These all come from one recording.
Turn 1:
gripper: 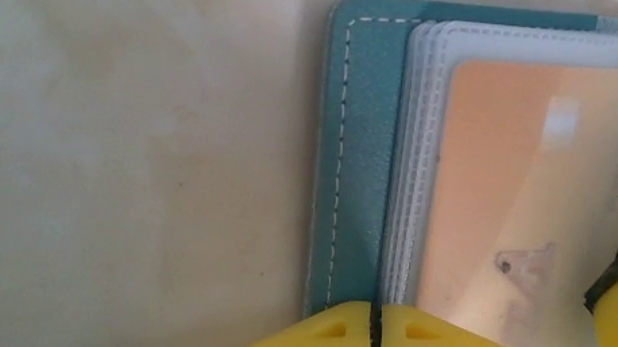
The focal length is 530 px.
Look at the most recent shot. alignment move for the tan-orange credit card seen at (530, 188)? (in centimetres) 3 cm right; 2 cm up.
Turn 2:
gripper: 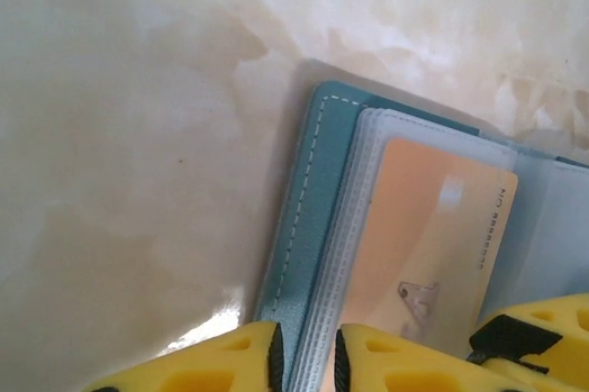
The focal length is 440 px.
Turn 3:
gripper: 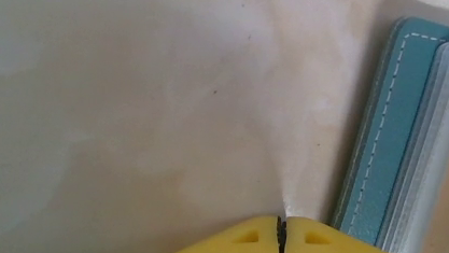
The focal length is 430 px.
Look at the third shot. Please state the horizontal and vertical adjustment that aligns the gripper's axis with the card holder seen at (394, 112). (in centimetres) 2 cm right; 3 cm up.
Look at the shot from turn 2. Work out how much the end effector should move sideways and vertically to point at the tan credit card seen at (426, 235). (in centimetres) 3 cm right; 1 cm up.
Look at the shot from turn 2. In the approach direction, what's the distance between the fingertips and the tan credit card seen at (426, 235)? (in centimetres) Approximately 3 cm.
